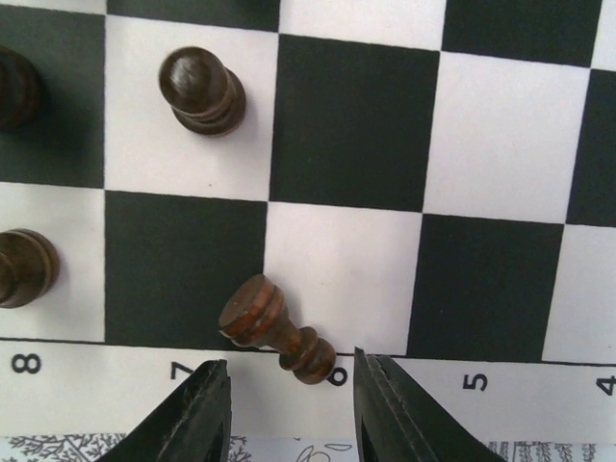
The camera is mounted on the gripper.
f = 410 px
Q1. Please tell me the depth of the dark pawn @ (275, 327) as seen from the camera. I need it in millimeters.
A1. 88

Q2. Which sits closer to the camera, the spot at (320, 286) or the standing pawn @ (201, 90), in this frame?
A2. standing pawn @ (201, 90)

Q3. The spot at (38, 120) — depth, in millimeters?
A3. 88

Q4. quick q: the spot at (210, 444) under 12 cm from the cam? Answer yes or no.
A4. Yes.

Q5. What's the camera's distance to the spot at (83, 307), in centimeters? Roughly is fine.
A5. 10

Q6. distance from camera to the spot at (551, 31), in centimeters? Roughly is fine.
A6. 10

